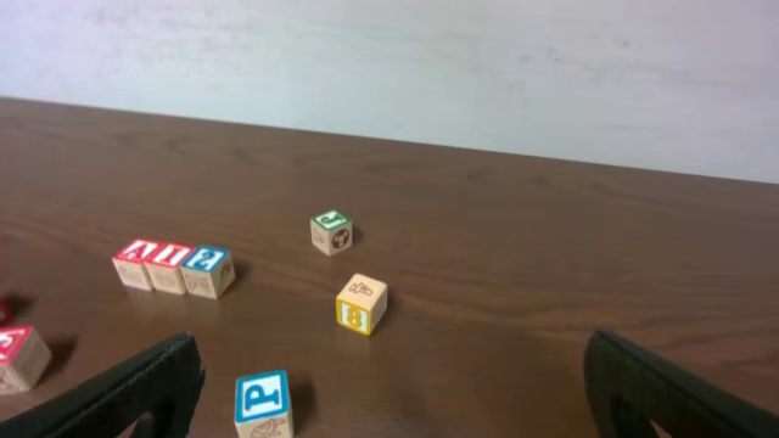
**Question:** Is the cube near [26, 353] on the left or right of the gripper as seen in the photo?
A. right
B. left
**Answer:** B

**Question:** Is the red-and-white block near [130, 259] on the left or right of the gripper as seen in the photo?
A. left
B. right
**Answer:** A

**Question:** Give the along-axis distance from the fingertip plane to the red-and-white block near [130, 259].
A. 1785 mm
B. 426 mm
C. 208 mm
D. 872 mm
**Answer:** C

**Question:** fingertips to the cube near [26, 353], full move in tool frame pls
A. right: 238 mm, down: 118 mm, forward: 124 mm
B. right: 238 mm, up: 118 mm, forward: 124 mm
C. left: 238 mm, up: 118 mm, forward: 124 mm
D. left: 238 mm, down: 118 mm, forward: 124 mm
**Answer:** D

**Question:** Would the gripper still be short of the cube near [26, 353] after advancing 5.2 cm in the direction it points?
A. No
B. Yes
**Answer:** B

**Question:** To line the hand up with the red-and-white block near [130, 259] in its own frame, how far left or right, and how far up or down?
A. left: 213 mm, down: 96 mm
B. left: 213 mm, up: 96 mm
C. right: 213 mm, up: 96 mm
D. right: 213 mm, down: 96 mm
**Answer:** A

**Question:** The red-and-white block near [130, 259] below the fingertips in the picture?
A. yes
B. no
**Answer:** B

